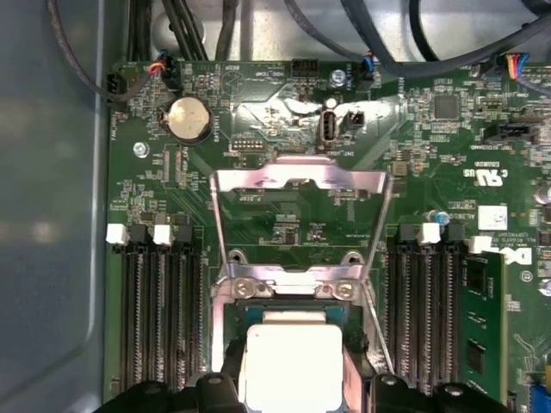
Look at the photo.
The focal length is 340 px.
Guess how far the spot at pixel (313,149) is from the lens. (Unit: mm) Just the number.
165

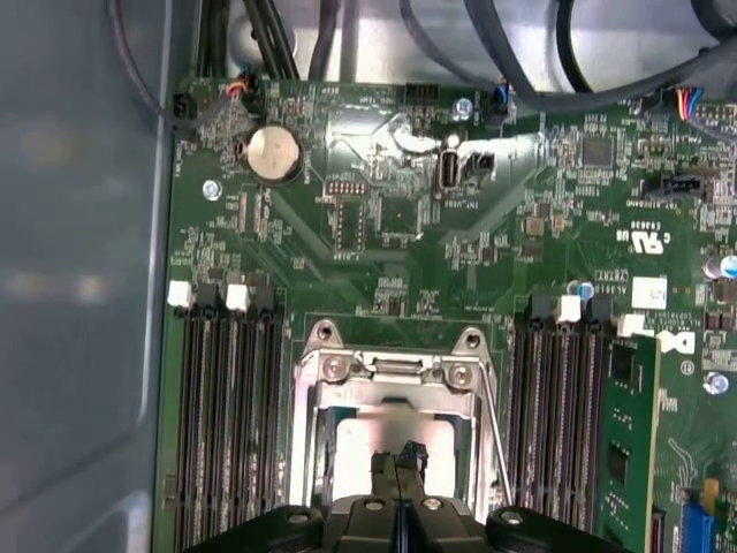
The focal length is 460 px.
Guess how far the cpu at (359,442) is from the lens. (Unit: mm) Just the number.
166

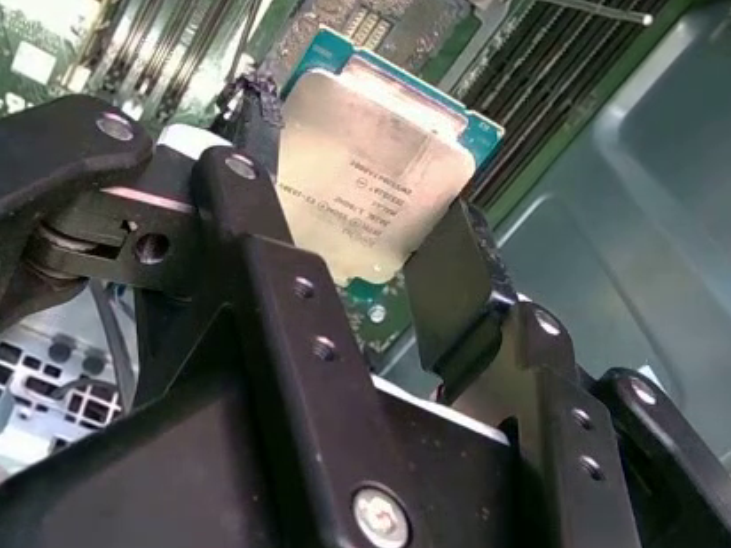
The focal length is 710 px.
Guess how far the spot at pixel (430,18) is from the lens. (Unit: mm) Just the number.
239

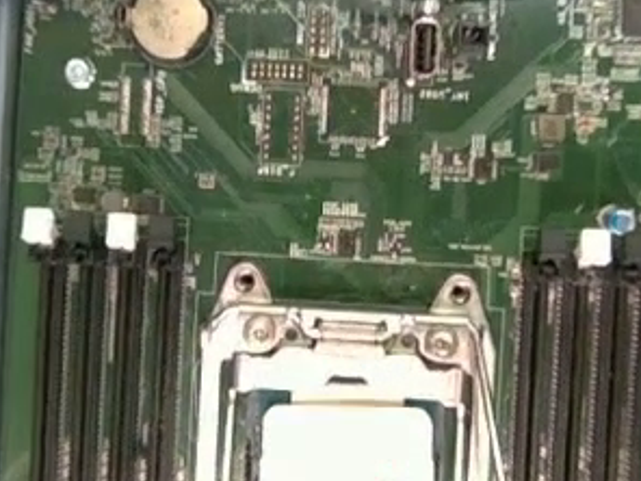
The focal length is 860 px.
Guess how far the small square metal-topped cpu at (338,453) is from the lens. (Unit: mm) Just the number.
220

